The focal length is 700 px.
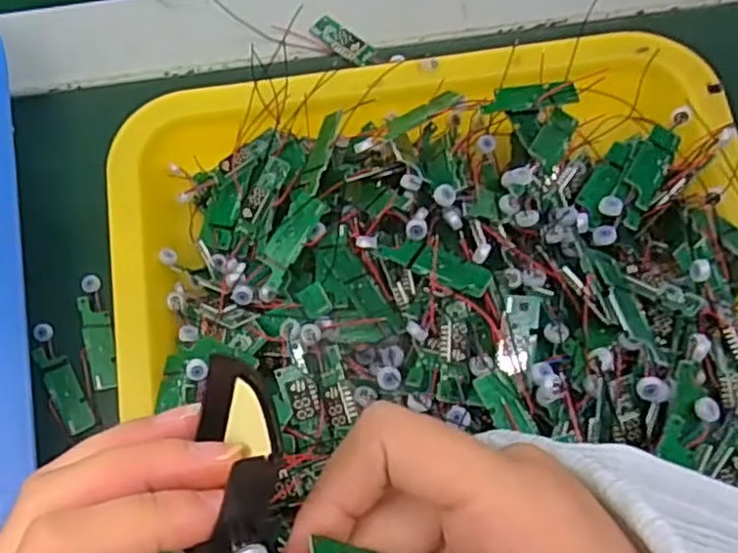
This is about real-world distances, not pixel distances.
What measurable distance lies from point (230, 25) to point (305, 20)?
3.8cm

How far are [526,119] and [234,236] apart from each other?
135 millimetres

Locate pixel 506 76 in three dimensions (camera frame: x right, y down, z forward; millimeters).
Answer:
(58, -86, 324)

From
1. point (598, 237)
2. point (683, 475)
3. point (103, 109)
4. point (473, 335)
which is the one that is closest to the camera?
point (683, 475)

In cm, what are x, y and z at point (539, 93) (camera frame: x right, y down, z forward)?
(7.0, -7.7, 32.0)

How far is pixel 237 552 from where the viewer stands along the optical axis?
14.3 cm

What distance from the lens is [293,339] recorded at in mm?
261

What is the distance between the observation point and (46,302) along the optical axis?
0.305m

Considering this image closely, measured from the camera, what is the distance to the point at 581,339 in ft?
0.856

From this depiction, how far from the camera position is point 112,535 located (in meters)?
0.131

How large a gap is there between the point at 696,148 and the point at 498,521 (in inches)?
8.68

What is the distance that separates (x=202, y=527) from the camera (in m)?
0.139

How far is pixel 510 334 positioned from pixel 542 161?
8.1 centimetres

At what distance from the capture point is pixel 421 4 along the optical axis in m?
0.366

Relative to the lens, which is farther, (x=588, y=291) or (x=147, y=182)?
(x=147, y=182)

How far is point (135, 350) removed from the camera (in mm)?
272

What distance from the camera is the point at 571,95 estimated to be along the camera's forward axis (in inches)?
12.65

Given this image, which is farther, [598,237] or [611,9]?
[611,9]

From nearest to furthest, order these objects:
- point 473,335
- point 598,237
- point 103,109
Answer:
point 473,335, point 598,237, point 103,109

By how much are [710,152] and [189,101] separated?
215 mm

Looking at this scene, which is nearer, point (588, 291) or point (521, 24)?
point (588, 291)

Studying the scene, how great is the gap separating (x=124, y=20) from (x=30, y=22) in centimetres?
5.1

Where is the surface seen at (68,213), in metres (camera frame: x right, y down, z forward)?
(-0.143, -0.030, 0.321)
